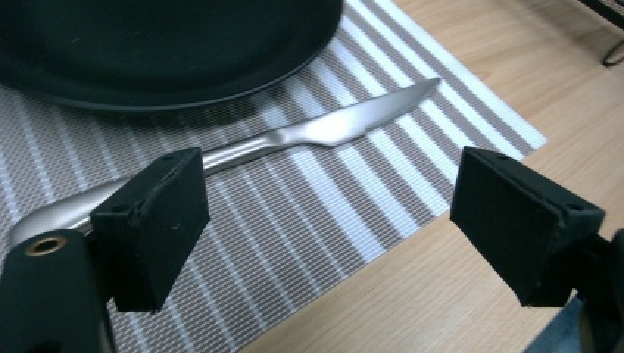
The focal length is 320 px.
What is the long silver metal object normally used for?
cutting food
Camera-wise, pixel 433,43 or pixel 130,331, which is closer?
pixel 130,331
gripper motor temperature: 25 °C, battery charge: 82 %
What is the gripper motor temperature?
The gripper motor temperature is 25 °C.
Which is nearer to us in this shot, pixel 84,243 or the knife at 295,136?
pixel 84,243
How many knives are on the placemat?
one knife
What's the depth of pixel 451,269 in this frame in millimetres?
145
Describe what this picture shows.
A robot's black gripper fingers are over a metal knife lying on a striped grey and white placemat beside a black plate, on a light wooden table.
